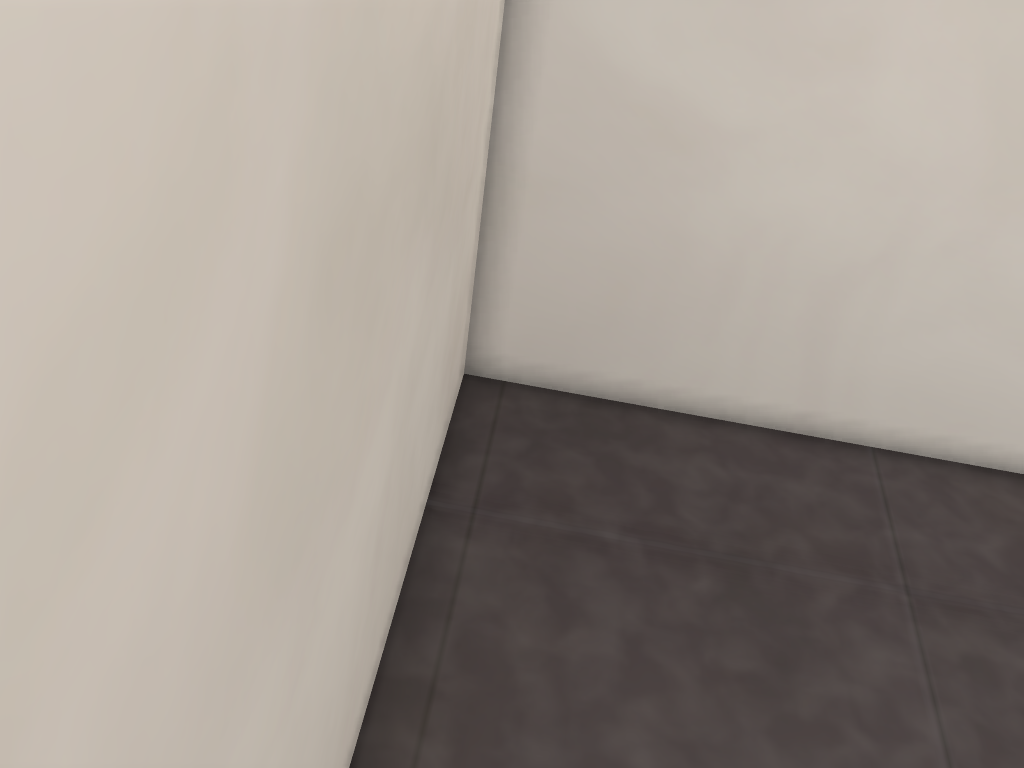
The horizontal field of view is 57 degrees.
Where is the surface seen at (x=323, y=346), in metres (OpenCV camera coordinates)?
(-0.083, -0.016, 0.410)

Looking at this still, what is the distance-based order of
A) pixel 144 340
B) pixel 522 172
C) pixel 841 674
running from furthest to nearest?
pixel 522 172 → pixel 841 674 → pixel 144 340

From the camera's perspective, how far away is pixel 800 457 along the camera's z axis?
1.096 metres

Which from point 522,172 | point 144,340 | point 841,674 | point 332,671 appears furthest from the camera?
point 522,172

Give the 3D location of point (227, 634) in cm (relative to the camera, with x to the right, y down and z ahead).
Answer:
(-10.4, 9.2, 34.3)

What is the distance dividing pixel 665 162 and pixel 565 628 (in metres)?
0.467

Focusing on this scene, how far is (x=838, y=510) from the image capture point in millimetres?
1035

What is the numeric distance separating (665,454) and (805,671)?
29.4cm

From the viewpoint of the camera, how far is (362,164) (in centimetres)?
42.1

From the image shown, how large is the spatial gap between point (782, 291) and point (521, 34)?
388 millimetres

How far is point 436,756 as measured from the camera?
75.7 centimetres

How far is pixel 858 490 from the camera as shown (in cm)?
106.4

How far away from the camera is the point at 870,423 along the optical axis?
3.627 ft

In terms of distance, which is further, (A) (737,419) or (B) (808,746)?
(A) (737,419)

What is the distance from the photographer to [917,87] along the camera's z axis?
86.2 centimetres

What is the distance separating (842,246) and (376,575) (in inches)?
23.35

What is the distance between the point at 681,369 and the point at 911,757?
0.468m

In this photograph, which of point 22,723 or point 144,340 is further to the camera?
point 144,340

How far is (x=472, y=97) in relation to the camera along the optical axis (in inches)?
29.89

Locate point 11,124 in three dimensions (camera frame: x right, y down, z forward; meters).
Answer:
(-0.086, -0.044, 0.160)

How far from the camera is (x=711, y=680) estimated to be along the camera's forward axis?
2.769 ft

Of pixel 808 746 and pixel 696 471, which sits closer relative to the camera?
pixel 808 746

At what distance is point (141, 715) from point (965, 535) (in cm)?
97.1
